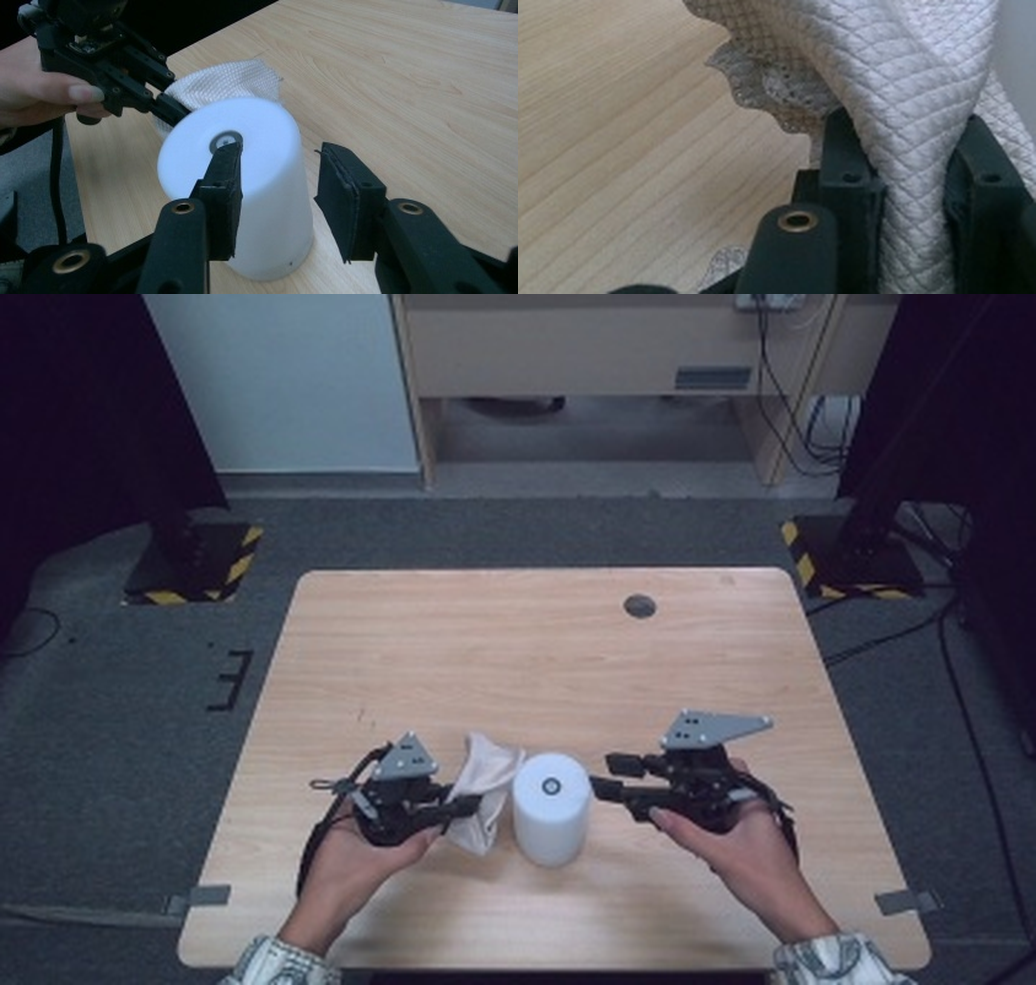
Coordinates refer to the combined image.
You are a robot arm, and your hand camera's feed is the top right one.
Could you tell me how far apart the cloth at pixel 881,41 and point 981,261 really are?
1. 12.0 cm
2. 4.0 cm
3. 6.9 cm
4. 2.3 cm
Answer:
2
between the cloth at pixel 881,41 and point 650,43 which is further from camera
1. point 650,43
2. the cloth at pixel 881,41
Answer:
1
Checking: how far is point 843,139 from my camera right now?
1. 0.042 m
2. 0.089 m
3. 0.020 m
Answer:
2
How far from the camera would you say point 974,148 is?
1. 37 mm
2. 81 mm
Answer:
2
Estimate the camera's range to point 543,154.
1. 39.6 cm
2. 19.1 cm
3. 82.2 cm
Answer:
2
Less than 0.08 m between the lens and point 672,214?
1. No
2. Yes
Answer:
1
